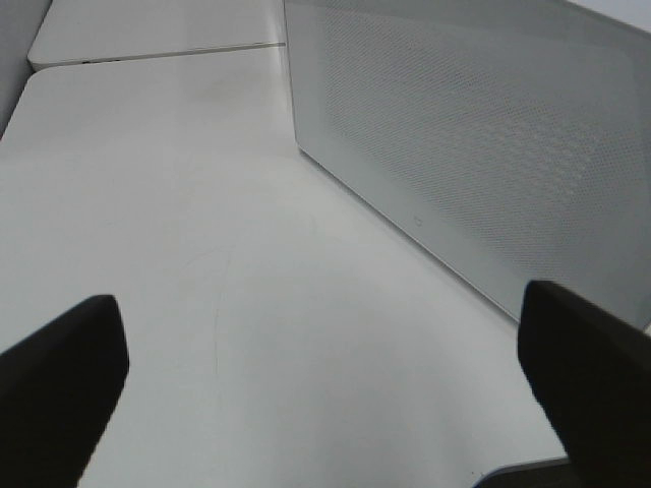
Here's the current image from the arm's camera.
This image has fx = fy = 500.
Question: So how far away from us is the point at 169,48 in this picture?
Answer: 71.0 cm

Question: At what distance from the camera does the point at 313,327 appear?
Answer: 41.5 cm

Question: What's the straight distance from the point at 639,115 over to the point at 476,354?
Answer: 22.0 cm

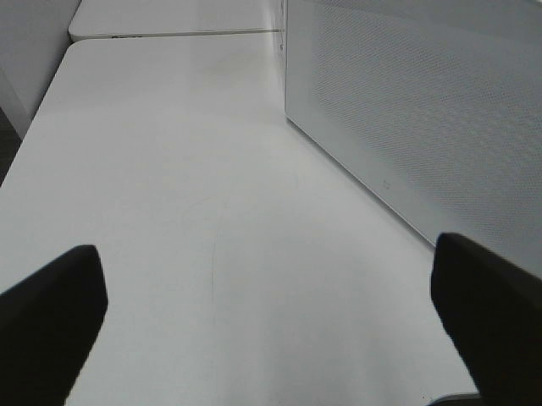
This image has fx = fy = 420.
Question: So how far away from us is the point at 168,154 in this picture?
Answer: 52.4 cm

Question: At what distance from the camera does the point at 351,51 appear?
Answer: 38.6 cm

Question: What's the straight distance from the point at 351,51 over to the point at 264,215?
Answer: 18.9 cm

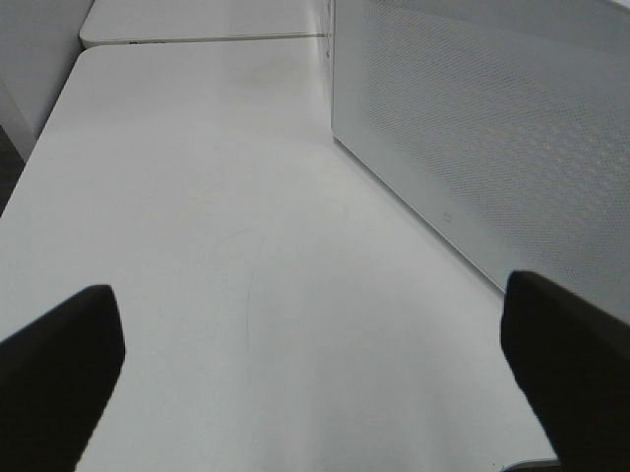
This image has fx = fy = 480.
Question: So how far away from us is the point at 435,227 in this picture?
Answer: 45.7 cm

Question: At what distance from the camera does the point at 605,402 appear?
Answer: 8.5 cm

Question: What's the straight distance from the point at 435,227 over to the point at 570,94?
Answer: 19.7 cm

